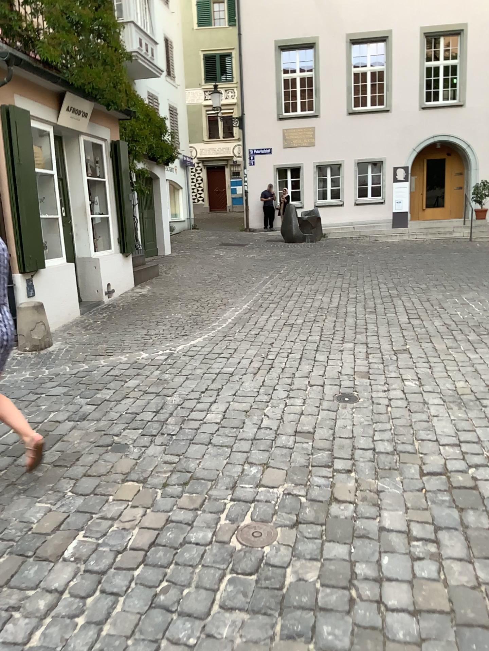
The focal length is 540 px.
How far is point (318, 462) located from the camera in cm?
314

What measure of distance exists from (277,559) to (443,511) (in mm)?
877

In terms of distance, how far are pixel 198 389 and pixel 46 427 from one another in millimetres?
1185

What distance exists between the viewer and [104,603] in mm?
2104

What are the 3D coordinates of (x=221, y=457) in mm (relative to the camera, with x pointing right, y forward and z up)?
(-142, 3234, -799)

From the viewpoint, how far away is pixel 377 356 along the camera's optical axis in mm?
4957

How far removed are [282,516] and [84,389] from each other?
7.68ft

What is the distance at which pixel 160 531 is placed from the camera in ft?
8.34

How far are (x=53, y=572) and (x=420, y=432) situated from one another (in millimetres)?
2273

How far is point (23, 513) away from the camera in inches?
107

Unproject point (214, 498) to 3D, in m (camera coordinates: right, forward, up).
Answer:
(-0.16, 2.81, -0.90)

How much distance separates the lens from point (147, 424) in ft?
12.2

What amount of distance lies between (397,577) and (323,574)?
29 cm

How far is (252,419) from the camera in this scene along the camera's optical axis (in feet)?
12.3

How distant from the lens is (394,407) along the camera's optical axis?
12.7ft

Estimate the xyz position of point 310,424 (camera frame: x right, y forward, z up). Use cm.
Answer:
(44, 364, -68)

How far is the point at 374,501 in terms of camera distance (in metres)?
2.73
